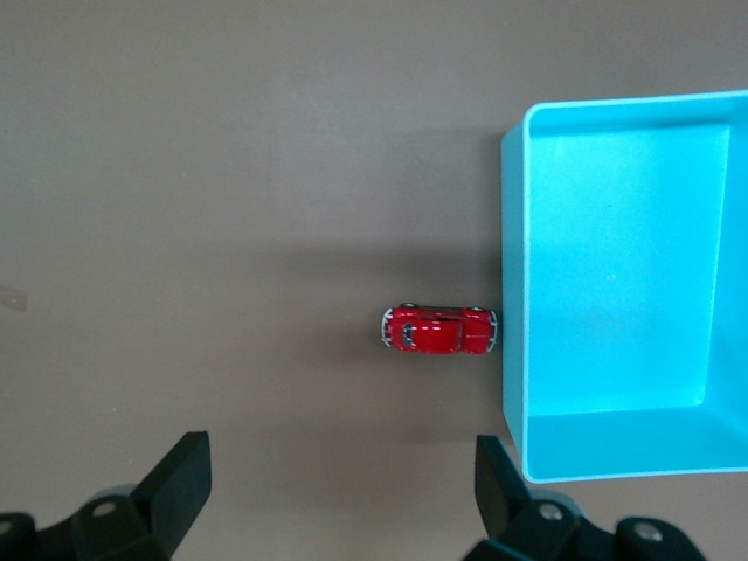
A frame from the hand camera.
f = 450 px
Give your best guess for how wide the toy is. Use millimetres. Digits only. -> 46
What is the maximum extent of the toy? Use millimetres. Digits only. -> 115
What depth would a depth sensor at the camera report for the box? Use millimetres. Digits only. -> 404
